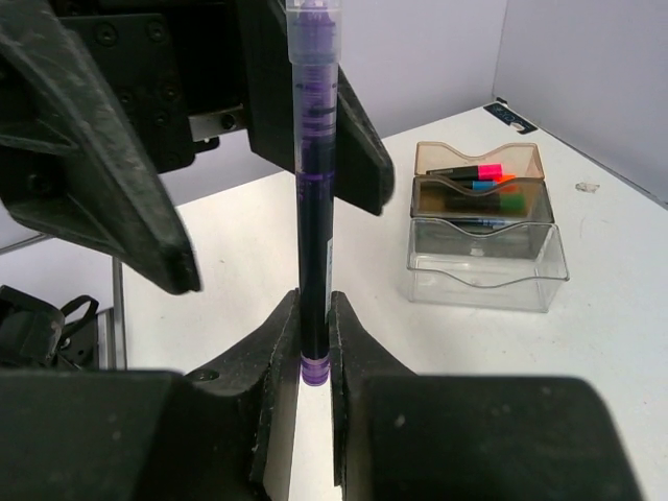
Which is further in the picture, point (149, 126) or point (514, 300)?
point (514, 300)

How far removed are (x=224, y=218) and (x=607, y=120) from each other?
1.931 ft

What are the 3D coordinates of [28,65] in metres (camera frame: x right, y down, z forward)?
(-0.059, -0.037, 0.078)

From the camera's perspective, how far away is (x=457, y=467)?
30mm

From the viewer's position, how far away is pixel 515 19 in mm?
684

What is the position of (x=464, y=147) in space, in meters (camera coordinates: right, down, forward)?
(0.216, -0.180, 0.673)

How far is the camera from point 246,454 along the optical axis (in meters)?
0.060

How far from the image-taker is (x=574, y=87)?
2.060 ft

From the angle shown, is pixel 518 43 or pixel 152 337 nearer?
pixel 152 337

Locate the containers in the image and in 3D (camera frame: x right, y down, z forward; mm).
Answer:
[479, 223], at (193, -44, 543)

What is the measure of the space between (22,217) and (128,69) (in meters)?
0.056

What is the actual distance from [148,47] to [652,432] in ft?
1.529

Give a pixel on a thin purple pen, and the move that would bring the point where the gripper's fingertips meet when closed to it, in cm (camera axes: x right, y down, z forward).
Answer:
(312,197), offset (0.1, -3.1, -4.8)

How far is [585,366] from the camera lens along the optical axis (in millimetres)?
403

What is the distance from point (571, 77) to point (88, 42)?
0.707m

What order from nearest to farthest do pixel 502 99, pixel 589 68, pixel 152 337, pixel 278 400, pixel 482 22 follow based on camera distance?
pixel 278 400 → pixel 152 337 → pixel 589 68 → pixel 482 22 → pixel 502 99

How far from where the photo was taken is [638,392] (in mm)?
381

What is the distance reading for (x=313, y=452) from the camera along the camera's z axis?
0.378 metres

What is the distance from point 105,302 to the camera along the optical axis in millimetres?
529
